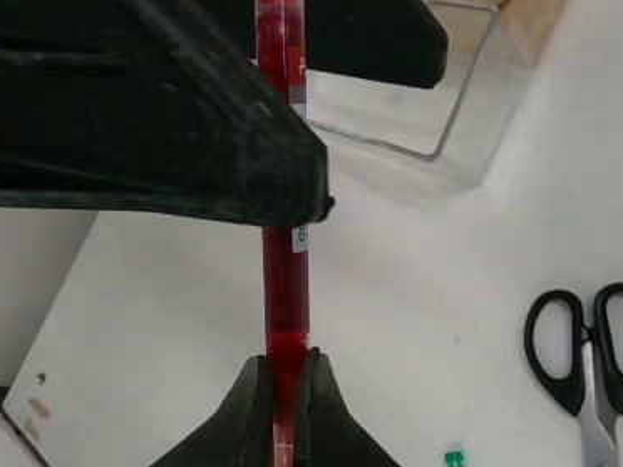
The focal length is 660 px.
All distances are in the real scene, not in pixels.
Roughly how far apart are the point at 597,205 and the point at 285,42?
0.838ft

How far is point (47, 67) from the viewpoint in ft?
0.35

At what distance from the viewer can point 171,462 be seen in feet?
0.28

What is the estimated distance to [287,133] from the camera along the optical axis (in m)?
0.10

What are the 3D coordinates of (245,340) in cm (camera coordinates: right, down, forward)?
(-4.3, 7.1, 43.3)

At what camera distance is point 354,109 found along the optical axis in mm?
436

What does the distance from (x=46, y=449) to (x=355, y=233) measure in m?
0.31

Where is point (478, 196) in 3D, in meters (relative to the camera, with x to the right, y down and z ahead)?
(0.093, -0.020, 0.373)

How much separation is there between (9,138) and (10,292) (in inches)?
19.50

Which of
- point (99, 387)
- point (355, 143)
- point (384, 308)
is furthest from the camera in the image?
point (99, 387)

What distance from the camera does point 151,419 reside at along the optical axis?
0.46m

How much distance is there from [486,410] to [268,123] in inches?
10.88

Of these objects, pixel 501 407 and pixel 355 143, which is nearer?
pixel 501 407

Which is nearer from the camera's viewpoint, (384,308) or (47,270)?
(384,308)

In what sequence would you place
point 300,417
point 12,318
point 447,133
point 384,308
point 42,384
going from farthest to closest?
1. point 12,318
2. point 42,384
3. point 384,308
4. point 447,133
5. point 300,417

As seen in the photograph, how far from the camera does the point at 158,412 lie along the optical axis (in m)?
0.46

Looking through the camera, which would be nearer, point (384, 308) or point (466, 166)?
point (466, 166)

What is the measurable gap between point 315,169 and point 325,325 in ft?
1.01

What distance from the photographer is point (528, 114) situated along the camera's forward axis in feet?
1.22

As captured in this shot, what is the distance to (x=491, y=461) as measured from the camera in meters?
0.33

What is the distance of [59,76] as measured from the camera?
0.349ft

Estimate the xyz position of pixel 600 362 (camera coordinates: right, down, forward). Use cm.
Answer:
(13.7, 6.1, 30.8)

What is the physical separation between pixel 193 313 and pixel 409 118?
198mm
